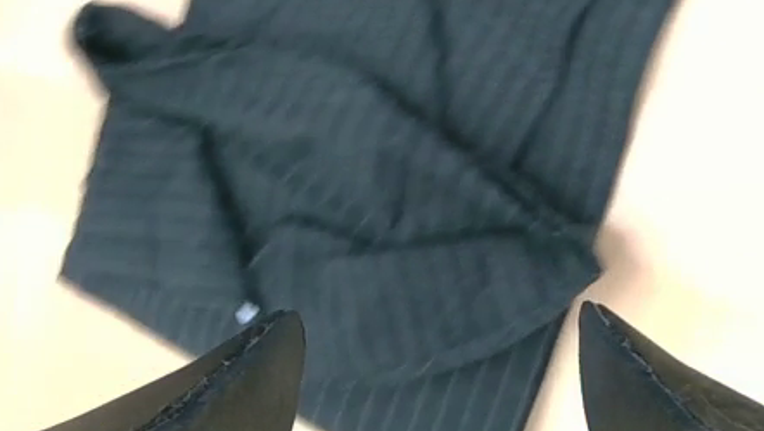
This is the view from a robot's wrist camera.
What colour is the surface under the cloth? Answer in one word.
Cream
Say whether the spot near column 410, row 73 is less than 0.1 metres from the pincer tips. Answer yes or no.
No.
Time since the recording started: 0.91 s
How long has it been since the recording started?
0.91 seconds
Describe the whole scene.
A dark grey-blue piece of ribbed fabric lies crumpled and folded on a pale, cream-coloured surface. Two dark gripper fingers reach in from the lower left and lower right corners. A small whitish spot shows on the fabric near the left finger.
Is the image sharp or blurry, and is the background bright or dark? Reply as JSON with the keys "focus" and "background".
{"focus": "blurry", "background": "bright"}
